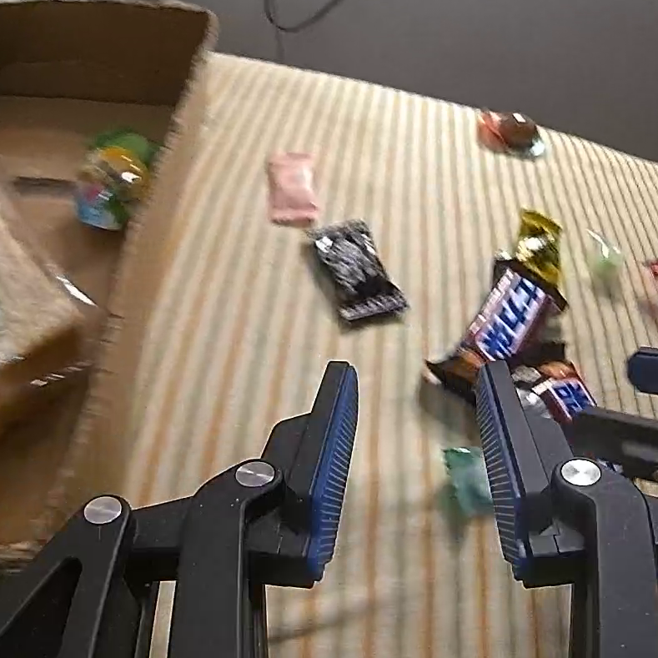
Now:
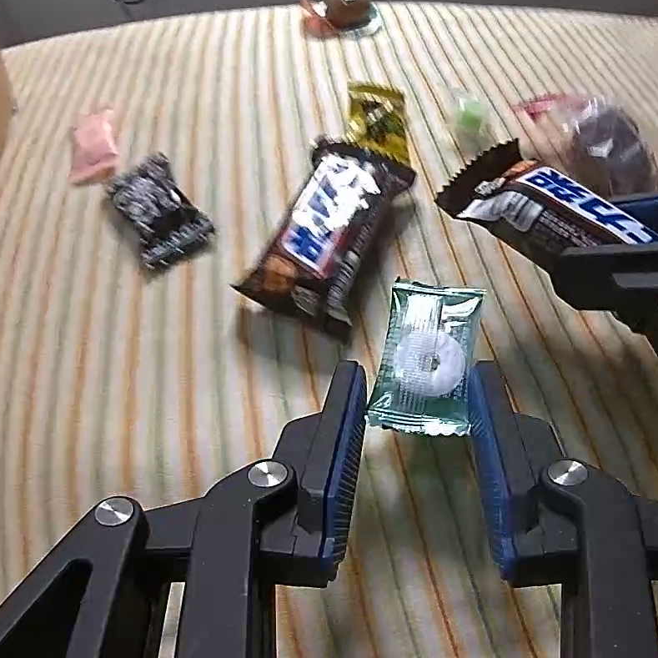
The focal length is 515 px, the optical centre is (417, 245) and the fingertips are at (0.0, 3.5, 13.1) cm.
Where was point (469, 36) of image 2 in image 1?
[610, 182]
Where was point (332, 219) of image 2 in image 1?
[513, 330]
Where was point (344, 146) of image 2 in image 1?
[517, 264]
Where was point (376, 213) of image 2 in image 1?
[542, 331]
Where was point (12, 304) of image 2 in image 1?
[206, 311]
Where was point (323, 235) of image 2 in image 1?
[507, 342]
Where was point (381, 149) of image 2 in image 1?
[540, 273]
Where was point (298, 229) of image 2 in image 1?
[488, 332]
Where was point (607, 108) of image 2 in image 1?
out of view
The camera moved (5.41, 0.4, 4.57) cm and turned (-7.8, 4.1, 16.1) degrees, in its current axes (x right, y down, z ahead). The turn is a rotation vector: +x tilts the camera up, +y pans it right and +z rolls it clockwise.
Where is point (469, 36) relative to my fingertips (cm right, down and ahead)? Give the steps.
In image 1: (610, 182)
Lens distortion: too large to triangulate
Estimated depth ≈ 28.8 cm
Right of the camera ≈ 3.1 cm
Down from the camera ≈ -12.5 cm
From the fingertips = (right, down, depth) - fingertips = (3.1, -12.5, 28.8) - (0.0, 3.5, 13.1) = (3.1, -16.0, 15.7) cm
If I closed now, would that point be between the fingertips? no
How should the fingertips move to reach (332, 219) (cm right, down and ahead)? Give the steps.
In image 1: (513, 330)
Lens distortion: small
Without the rotation = (513, 330) rotated by (7.8, -4.1, -16.1) degrees = (485, 235)
Shift in x = 485 - 332 = 153 px
Pixels from centre = 485 - 417 = 68 px
Depth = (focal length * move right - pixels from centre * move ahead) / shift = (515 * 5.41 - 68 * 4.57) / 153 = (2786.15 - 310.76) / 153 = 2475.39 / 153 = 16.2 cm
Right of the camera = (x - centre x) * depth / focal length = (332 - 417) * 16.2 / 515 = -2.7 cm
Down from the camera = (y - centre y) * depth / focal length = (219 - 245) * 16.2 / 515 = -0.8 cm
From the fingertips = (right, down, depth) - fingertips = (-2.7, -0.8, 16.2) - (0.0, 3.5, 13.1) = (-2.7, -4.3, 3.1) cm
If I closed now, would that point be between the fingertips? no
